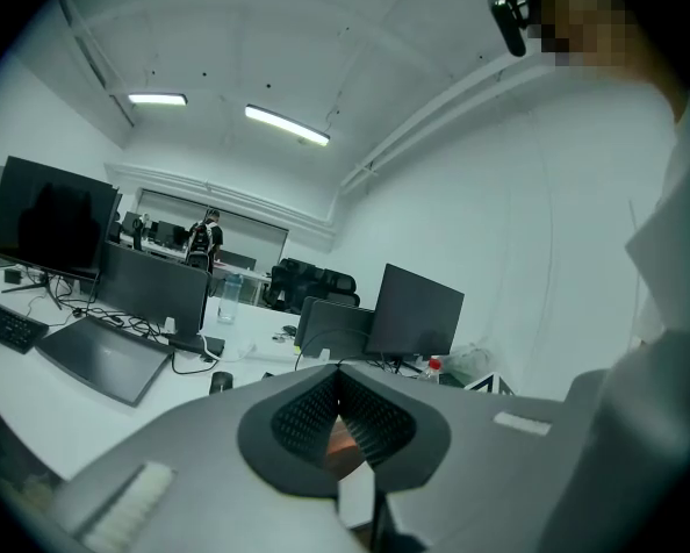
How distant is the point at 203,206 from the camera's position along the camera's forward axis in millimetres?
2791

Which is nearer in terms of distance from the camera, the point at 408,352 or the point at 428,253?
the point at 408,352

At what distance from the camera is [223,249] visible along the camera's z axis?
3.007m

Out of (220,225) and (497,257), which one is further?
(220,225)

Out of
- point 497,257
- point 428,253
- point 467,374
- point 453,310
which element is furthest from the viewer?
point 428,253

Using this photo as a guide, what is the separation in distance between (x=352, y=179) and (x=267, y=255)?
2.218 m

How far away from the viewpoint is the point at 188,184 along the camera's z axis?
2.236 metres

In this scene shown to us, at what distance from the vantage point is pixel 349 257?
9.697 feet

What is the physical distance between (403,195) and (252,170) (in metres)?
2.717

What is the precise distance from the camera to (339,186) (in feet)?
10.496

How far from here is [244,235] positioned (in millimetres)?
3154

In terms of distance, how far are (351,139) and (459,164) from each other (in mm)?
1798

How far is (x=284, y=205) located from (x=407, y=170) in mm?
1995

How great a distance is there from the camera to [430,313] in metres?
0.769

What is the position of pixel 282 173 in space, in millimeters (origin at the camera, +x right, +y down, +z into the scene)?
(-1165, -1971, 2938)

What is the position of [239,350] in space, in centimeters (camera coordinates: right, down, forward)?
(-35.9, 25.5, 51.6)

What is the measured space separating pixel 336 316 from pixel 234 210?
3453mm

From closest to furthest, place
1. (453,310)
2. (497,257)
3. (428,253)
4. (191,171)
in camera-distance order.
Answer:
1. (453,310)
2. (497,257)
3. (428,253)
4. (191,171)

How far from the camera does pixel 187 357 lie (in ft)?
1.274

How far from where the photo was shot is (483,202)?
1126 millimetres

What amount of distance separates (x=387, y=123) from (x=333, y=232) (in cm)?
216.9

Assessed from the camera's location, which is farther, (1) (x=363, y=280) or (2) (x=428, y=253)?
(1) (x=363, y=280)

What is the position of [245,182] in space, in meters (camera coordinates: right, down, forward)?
(-1.805, -1.733, 2.711)
